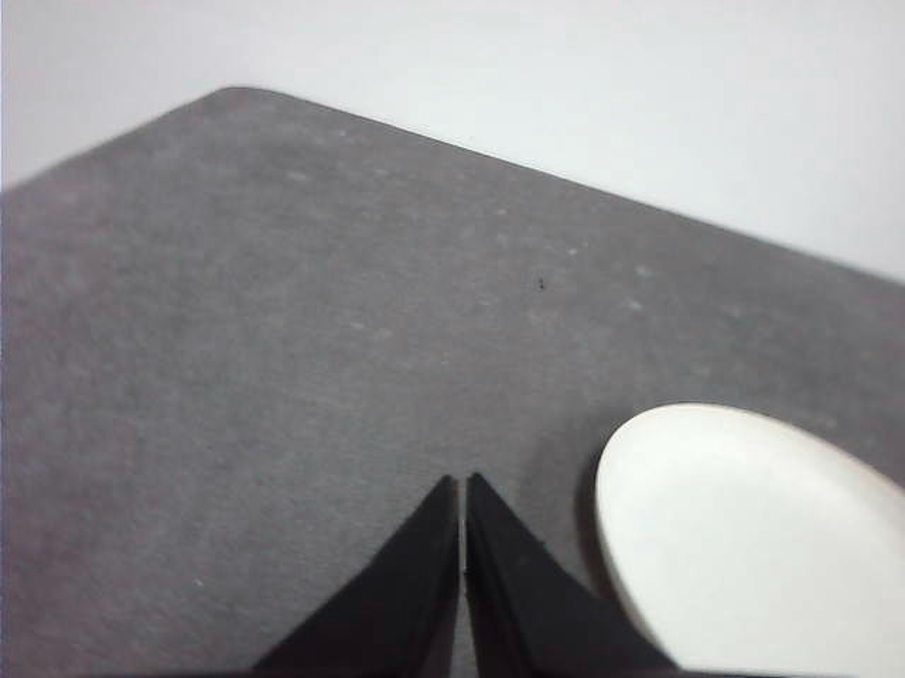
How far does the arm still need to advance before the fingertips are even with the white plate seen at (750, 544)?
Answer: 15.1 cm
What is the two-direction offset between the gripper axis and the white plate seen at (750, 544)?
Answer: Right: 13.7 cm / down: 13.0 cm
